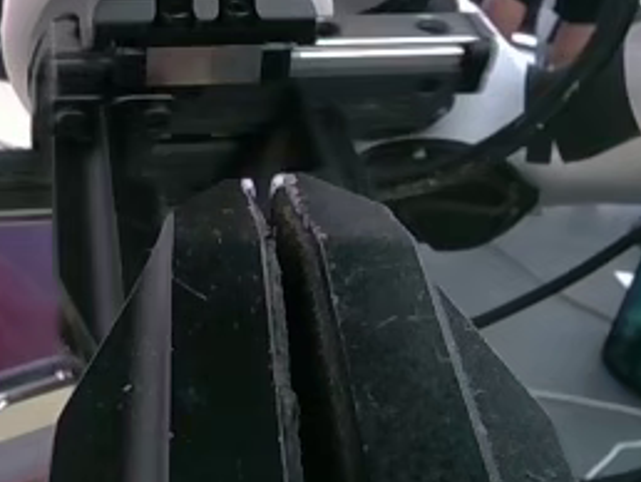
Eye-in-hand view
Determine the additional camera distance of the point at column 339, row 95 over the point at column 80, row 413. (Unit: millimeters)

around 104 millimeters

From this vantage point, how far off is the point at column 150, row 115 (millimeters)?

around 160 millimeters

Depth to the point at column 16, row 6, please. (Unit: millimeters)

around 172 millimeters

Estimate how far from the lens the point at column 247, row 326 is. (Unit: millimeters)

around 69 millimeters

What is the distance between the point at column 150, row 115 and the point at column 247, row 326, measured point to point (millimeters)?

around 98 millimeters

